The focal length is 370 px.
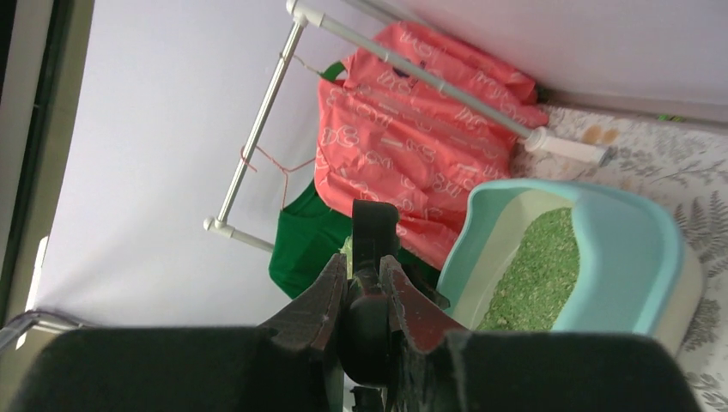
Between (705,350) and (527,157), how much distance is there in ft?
1.594

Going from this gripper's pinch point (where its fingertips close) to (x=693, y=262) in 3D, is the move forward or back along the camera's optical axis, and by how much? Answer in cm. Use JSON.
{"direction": "forward", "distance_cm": 24.3}

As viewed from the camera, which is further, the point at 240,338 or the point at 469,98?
the point at 469,98

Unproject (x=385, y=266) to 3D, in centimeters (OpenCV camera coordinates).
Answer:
(0.6, 1.9, 12.8)

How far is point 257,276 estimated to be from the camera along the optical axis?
98.6 centimetres

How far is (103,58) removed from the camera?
0.785 meters

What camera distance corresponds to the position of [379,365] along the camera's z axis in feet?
0.322

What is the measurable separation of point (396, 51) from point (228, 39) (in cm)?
36.8

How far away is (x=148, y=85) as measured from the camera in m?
0.807

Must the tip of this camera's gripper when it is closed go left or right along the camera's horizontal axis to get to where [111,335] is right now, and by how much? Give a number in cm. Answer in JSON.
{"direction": "left", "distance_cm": 2.3}

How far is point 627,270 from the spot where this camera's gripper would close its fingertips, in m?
0.347

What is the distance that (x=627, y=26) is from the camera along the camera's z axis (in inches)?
15.71

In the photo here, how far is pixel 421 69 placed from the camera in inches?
26.71

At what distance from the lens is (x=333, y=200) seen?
655 mm

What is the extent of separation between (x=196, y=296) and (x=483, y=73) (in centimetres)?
89.4

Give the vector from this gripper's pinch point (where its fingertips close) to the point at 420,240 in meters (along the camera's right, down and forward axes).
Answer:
(0.098, 0.038, 0.536)

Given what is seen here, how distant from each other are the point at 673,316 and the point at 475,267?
1.048 ft

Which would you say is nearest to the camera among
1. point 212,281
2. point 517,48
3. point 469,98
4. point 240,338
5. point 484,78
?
point 240,338

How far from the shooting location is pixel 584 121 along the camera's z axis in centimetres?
68.3

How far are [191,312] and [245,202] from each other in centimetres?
35.9

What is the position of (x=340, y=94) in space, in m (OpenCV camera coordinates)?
(-0.050, -0.211, 0.677)

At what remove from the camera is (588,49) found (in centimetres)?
50.9

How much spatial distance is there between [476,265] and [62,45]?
256.5 cm

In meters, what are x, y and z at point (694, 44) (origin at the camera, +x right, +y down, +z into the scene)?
(0.333, -0.169, 0.374)

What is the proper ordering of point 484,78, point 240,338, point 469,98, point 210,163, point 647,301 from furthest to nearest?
point 210,163, point 484,78, point 469,98, point 647,301, point 240,338

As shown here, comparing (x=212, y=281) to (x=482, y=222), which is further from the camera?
(x=212, y=281)
